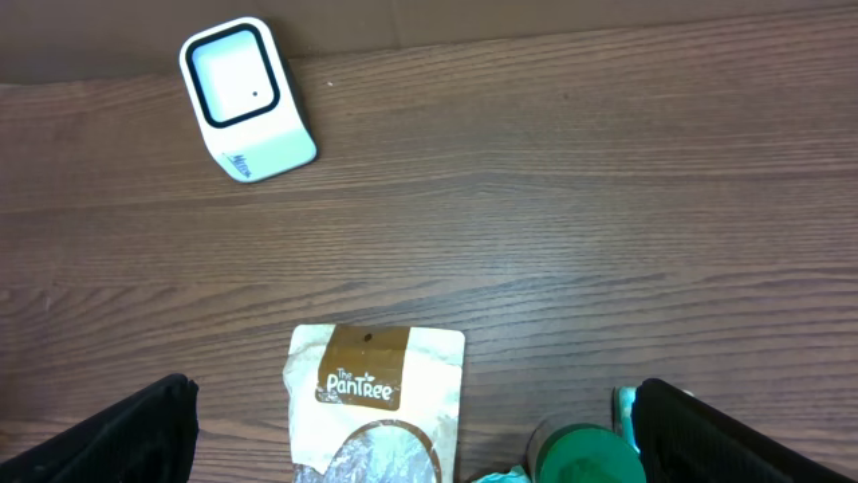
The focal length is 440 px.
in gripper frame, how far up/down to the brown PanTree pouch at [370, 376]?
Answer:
Down 16.4 centimetres
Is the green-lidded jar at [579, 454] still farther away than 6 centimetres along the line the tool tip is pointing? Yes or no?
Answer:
Yes
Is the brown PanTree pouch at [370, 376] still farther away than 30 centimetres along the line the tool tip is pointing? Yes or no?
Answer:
No
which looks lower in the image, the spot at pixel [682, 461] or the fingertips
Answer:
The spot at pixel [682, 461]
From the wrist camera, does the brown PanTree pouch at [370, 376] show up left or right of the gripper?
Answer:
Left
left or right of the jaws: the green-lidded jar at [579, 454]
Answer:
Right
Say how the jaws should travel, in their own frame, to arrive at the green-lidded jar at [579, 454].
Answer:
Right 9.2 centimetres; down 15.4 centimetres; forward 11.1 centimetres
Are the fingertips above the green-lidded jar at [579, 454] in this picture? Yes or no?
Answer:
Yes
